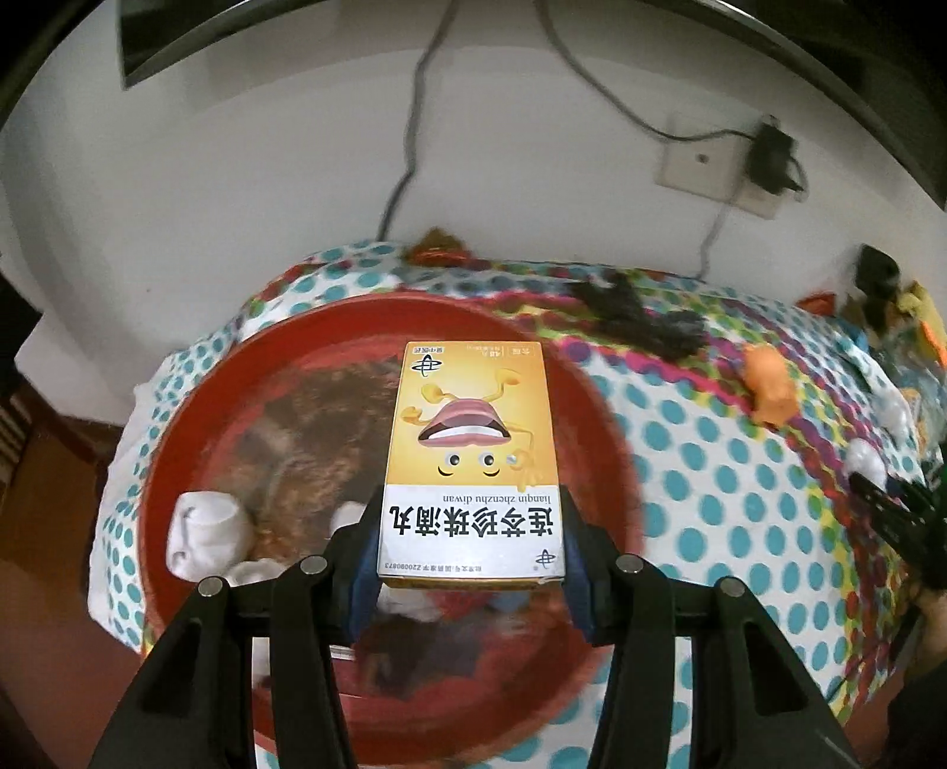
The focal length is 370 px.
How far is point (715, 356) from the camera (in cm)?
29.8
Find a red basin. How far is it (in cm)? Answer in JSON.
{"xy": [592, 403], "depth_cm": 22.2}
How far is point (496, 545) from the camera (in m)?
0.10
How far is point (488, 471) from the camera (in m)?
0.11
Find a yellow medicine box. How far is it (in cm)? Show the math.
Pixel: (471, 468)
Edges: (387, 462), (557, 462)
Span in the image = 557 - 387 = 170 px
True span ≈ 5.3 cm
Distance = focal length * true span / span in the image = 370 * 5.3 / 170 = 11.5 cm
